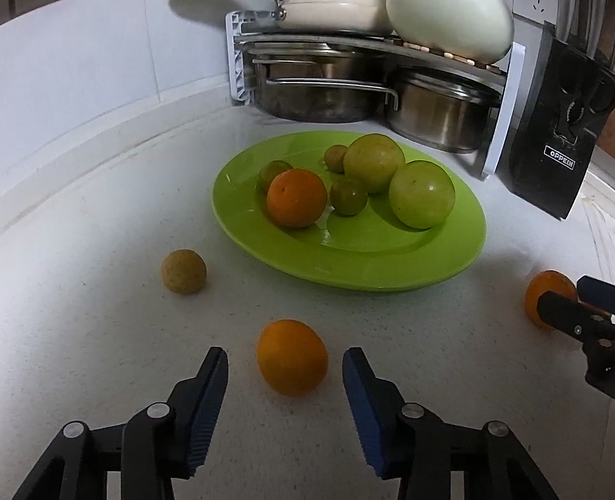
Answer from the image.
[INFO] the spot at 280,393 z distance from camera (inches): 5
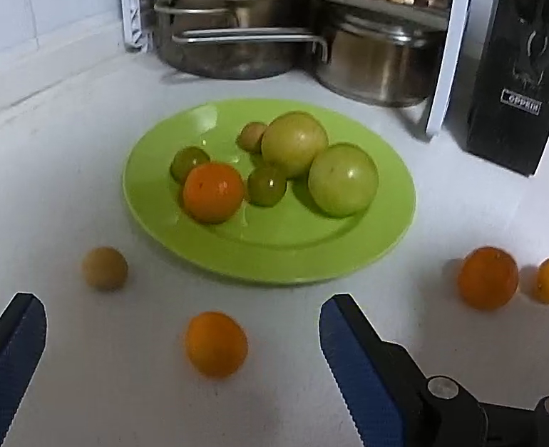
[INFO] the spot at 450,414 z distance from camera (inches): 3
